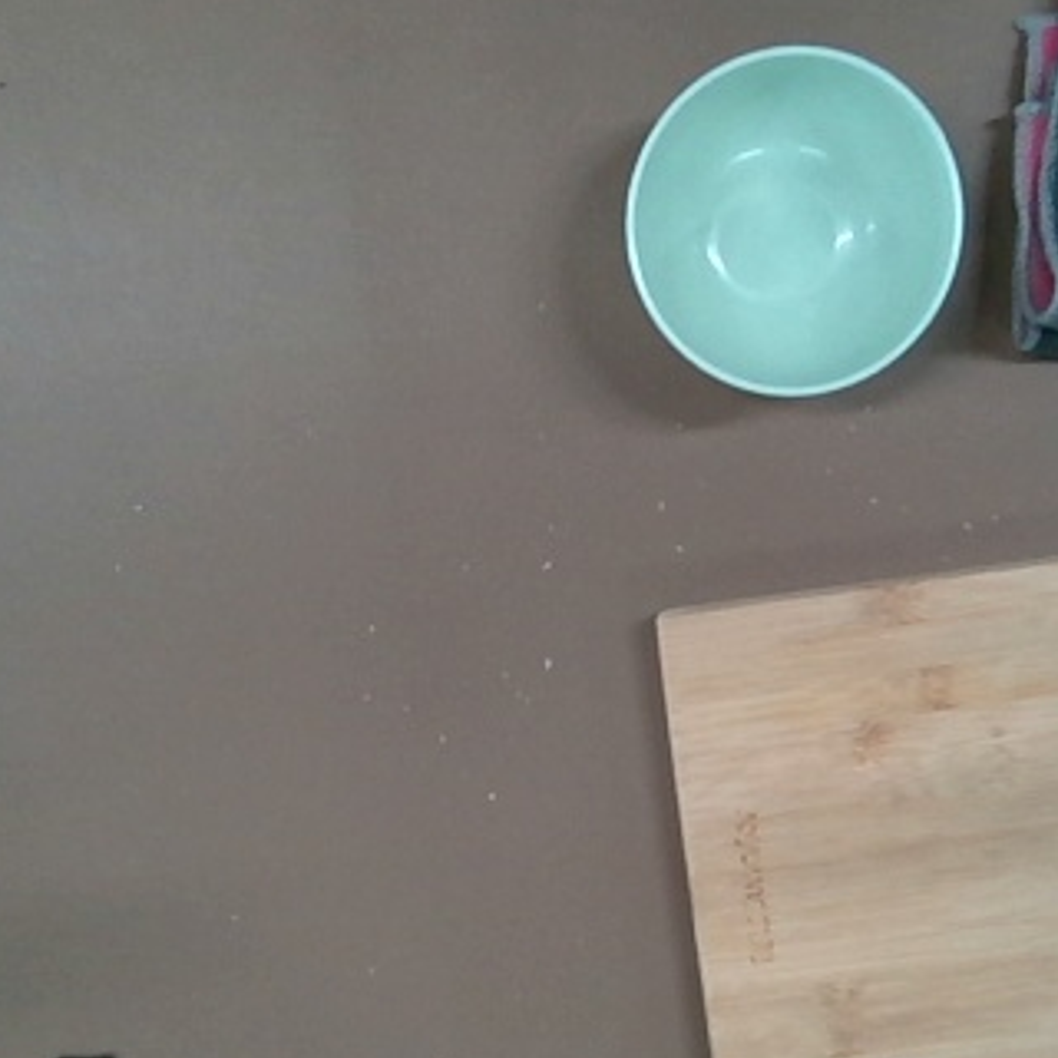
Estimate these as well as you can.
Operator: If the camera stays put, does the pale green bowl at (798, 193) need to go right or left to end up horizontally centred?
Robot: left
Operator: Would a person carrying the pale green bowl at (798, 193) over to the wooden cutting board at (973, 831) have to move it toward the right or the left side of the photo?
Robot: right
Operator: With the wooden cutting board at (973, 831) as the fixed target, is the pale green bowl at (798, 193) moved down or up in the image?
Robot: down
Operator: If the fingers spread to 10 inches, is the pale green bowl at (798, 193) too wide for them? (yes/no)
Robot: No.
